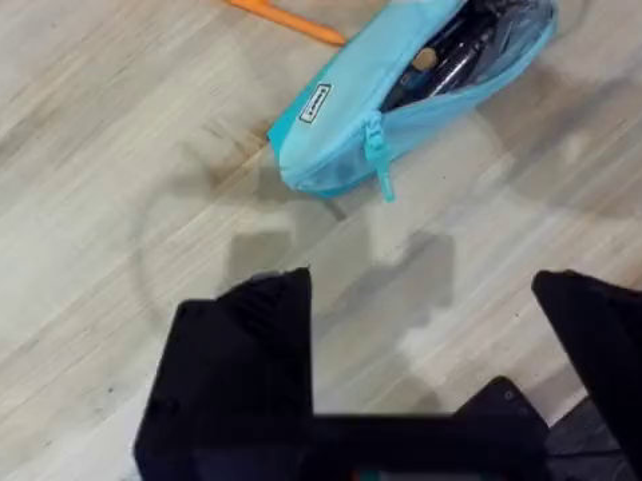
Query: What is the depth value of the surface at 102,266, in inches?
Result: I'd estimate 15.7in.
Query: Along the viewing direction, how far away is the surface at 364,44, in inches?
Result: About 13.4in.
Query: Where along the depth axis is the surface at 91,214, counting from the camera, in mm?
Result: Maybe 396mm.
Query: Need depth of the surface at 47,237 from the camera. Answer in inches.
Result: Maybe 15.5in.
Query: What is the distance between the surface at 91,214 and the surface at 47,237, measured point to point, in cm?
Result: About 4.0cm apart.
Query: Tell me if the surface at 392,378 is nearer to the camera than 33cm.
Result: Nope.
